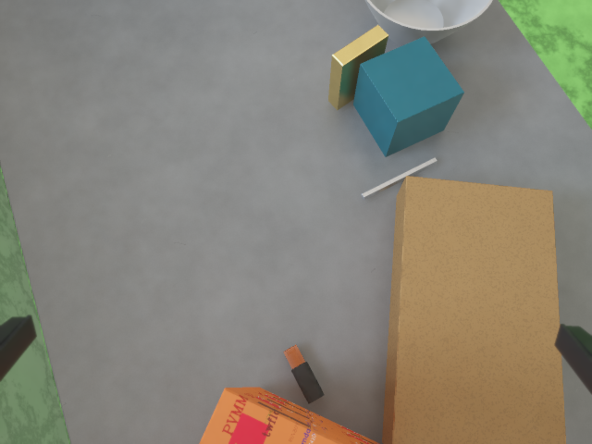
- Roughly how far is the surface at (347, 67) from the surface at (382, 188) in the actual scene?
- 11 cm
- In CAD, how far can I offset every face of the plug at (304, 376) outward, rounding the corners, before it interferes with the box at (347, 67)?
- 22 cm
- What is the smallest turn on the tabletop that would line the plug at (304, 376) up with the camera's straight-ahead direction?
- 26 deg
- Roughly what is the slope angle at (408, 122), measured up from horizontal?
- 89 deg
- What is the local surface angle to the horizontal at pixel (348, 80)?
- 90 deg
